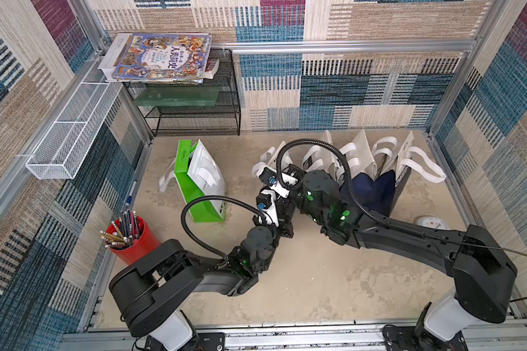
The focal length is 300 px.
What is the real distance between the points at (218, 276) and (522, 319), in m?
0.871
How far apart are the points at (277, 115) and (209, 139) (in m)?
0.293
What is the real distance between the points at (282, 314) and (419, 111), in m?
0.932
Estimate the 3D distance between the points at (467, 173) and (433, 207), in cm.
19.2
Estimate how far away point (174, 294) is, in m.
0.453
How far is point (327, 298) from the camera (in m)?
0.829
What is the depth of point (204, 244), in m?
0.693
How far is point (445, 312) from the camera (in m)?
0.567
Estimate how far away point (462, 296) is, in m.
0.469
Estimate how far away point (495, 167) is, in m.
0.924
